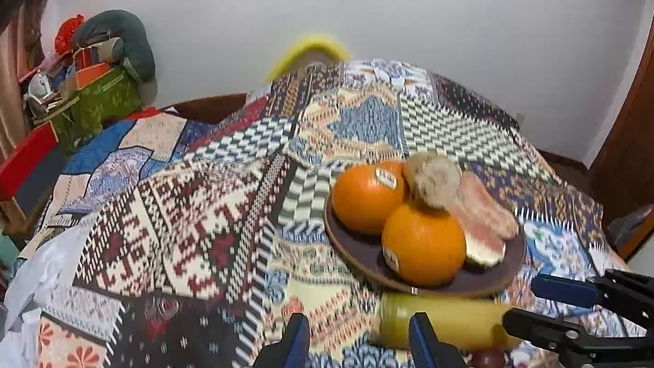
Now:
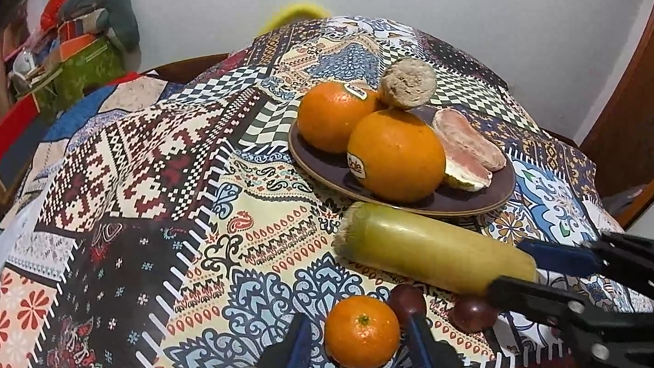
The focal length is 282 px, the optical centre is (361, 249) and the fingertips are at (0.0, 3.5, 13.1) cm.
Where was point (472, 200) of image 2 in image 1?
[487, 273]
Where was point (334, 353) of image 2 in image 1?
out of view
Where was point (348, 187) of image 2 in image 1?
[382, 272]
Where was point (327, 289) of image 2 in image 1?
[368, 363]
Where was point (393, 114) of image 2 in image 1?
[422, 209]
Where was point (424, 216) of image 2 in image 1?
[447, 297]
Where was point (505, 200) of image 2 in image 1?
[517, 269]
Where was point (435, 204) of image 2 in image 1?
[456, 281]
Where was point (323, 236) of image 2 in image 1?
[362, 317]
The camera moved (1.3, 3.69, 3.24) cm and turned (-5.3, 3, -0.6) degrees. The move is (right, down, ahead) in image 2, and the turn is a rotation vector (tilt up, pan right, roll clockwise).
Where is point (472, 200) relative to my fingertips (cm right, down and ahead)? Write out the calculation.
Match in image 1: (487, 273)
Lens distortion: too large to triangulate
Depth ≈ 19.0 cm
Right of the camera ≈ 8.0 cm
Down from the camera ≈ -3.5 cm
Offset = (right, down, depth) − fingertips = (8.0, -3.5, 19.0) − (0.0, 3.5, 13.1) = (8.0, -7.0, 5.9) cm
Between the fingers? no
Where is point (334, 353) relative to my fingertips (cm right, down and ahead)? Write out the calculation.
Match in image 1: out of view, so can't triangulate
Depth ≈ 11.3 cm
Right of the camera ≈ -1.1 cm
Down from the camera ≈ 4.4 cm
Offset = (right, down, depth) − fingertips = (-1.1, 4.4, 11.3) − (0.0, 3.5, 13.1) = (-1.1, 0.9, -1.8) cm
Between the fingers? yes
